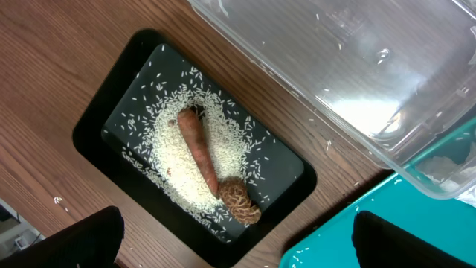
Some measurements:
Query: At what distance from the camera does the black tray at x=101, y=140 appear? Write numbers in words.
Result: Thirty-five centimetres
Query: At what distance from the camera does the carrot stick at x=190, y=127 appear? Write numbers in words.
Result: Thirty centimetres
